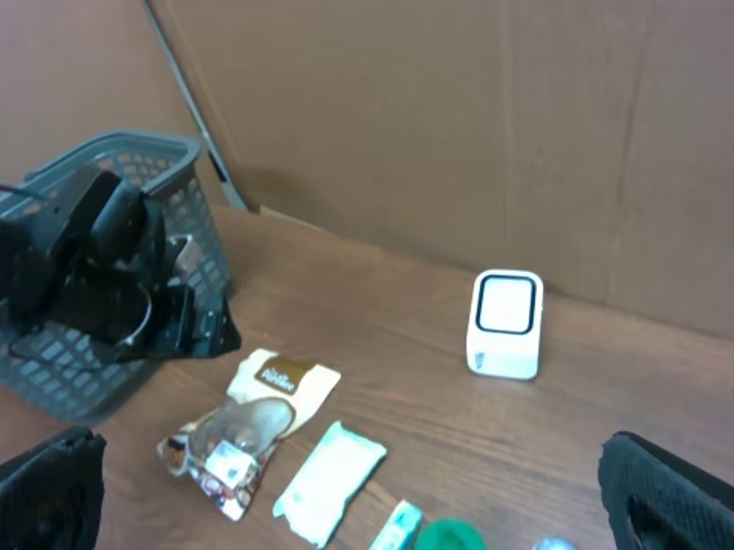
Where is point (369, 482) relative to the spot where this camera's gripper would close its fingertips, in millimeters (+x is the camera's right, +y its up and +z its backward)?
(3, -212, -494)

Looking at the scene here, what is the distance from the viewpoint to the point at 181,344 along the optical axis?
17.74 inches

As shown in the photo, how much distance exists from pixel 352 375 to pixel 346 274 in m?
0.222

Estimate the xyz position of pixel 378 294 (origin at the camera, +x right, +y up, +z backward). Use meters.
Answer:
(0.019, -0.032, -0.827)

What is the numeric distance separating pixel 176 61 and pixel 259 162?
0.247 metres

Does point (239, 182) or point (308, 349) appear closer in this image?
point (308, 349)

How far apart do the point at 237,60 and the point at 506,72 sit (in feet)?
1.618

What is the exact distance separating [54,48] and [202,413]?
69.4 cm

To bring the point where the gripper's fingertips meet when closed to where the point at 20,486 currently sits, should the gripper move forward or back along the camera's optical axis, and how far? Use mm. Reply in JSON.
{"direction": "back", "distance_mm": 23}

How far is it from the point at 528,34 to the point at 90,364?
27.46 inches

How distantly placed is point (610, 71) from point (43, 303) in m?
0.562

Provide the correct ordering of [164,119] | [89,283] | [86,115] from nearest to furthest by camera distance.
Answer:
[89,283] → [86,115] → [164,119]

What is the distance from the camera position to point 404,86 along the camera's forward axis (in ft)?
2.217

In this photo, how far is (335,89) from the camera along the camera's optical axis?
755mm

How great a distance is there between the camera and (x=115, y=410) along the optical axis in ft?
2.482

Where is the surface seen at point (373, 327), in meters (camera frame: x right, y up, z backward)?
(0.011, -0.082, -0.773)

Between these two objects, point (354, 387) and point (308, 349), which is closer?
point (354, 387)

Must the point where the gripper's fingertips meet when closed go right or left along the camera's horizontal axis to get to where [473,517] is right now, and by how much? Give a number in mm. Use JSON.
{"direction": "right", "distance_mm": 116}

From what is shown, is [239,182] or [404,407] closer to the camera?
[404,407]

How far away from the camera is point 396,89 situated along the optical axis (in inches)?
27.04

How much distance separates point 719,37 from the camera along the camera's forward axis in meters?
0.439

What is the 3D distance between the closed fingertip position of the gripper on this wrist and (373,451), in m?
0.527

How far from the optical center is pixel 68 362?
658mm

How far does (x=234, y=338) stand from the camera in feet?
1.716

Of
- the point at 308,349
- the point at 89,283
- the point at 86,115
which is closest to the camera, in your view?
the point at 89,283

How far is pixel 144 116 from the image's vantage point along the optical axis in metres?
1.039

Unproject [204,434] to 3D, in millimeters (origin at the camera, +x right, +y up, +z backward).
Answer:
(-212, -208, -642)
